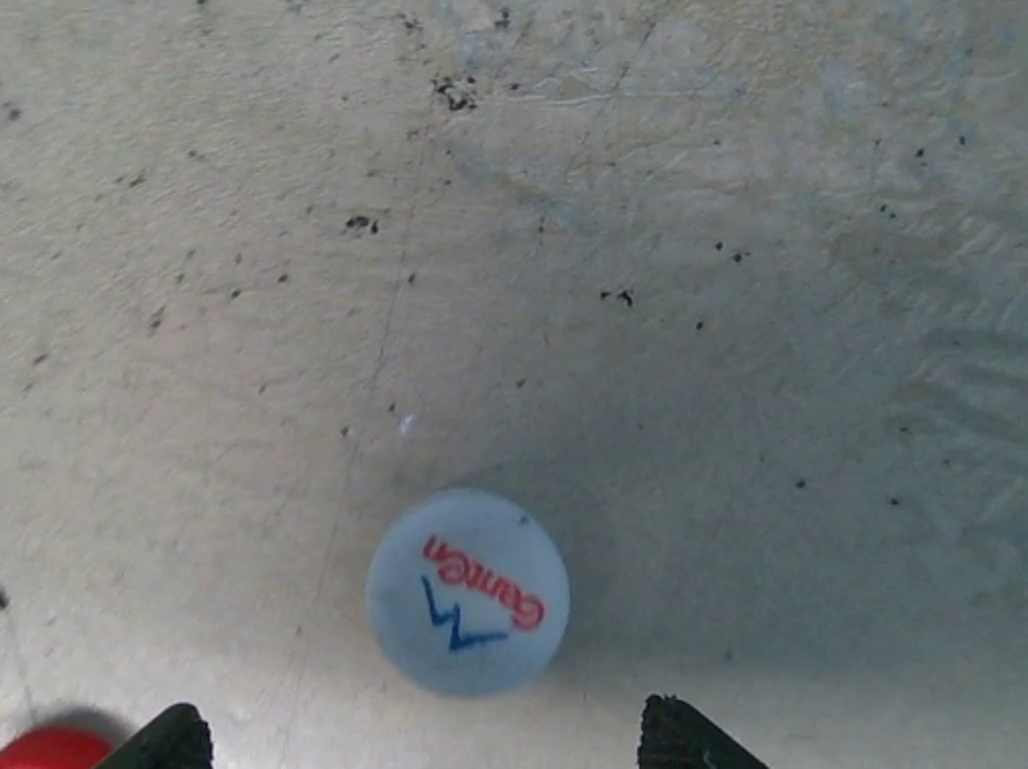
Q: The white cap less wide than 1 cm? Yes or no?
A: No.
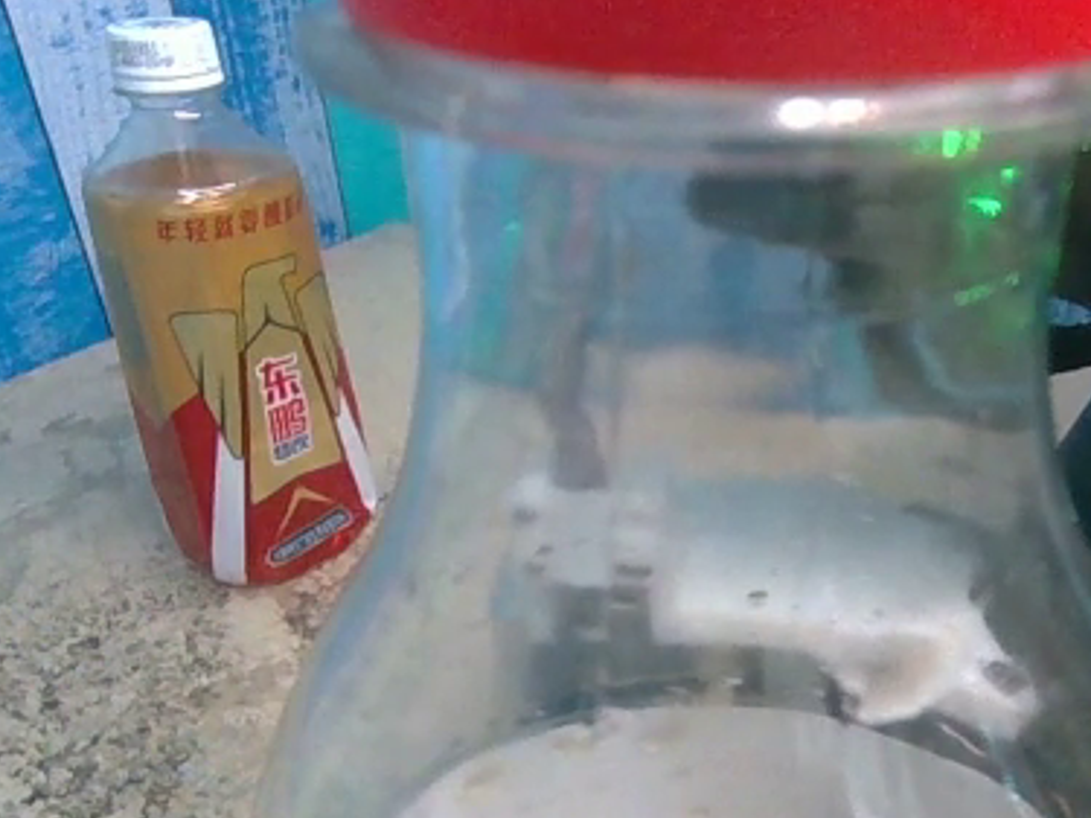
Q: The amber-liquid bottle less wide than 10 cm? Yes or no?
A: Yes.
